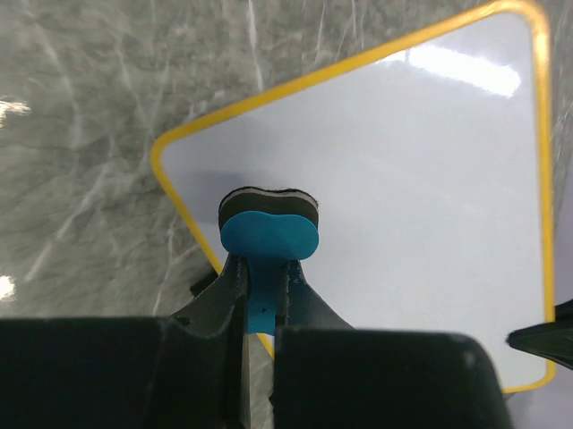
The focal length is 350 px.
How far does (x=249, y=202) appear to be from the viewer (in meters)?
0.122

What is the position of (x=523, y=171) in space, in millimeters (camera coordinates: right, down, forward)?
(132, -25, 192)

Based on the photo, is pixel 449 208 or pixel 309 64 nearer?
pixel 449 208

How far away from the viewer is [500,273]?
9.08 inches

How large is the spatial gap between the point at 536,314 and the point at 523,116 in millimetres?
151

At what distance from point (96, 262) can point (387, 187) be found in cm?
18.7

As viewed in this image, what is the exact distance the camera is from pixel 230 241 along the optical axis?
124 millimetres

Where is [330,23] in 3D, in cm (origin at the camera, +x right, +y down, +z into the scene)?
(3.7, -15.5, 27.8)

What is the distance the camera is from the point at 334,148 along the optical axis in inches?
7.86

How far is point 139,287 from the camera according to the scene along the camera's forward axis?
23.8 centimetres

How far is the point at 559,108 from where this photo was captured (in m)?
0.545

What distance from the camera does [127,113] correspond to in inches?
8.34

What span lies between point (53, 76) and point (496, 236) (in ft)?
0.897

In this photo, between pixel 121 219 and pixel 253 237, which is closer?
pixel 253 237

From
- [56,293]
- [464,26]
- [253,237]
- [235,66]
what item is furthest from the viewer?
[235,66]

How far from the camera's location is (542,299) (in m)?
0.240

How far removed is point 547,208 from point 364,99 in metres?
0.127

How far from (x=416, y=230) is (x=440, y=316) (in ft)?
0.267

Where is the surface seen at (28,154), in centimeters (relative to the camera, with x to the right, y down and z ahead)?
(-14.0, -3.4, 18.9)

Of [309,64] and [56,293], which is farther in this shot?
[309,64]

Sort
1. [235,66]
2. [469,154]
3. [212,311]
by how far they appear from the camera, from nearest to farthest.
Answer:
1. [212,311]
2. [469,154]
3. [235,66]

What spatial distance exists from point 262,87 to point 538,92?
0.169m

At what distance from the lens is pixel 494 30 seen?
0.163 meters
